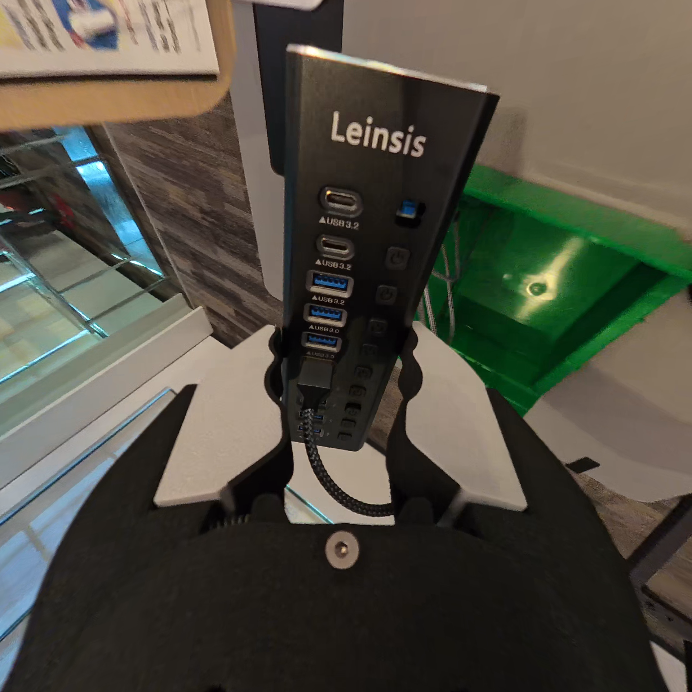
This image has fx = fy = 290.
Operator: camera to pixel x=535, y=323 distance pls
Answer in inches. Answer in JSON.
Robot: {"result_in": 13.8}
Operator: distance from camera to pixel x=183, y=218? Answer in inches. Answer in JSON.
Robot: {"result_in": 83.9}
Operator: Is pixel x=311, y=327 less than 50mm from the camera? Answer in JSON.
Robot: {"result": false}
